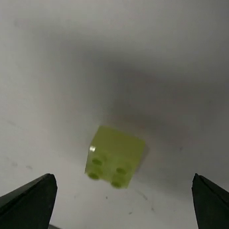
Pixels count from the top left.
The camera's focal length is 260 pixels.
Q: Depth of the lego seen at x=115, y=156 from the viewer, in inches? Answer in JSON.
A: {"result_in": 6.3}
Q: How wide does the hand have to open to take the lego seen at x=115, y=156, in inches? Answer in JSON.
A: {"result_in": 1.3}
